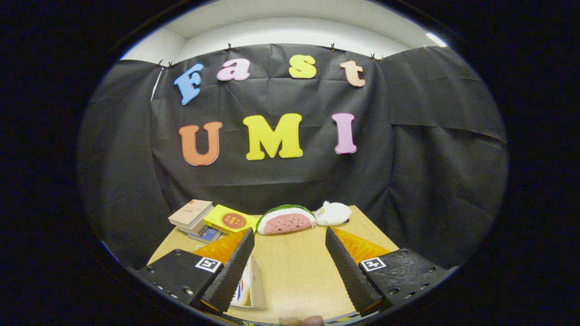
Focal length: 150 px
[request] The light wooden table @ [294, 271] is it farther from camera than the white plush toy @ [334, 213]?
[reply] no
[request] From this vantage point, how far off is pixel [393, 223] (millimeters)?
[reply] It's about 917mm away.
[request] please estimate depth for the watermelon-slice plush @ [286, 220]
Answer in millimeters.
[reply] 636mm from the camera.
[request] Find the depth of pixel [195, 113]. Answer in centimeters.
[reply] Close to 79.2cm.
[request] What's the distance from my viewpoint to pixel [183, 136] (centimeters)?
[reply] Close to 79.2cm.
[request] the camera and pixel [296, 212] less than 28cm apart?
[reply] no
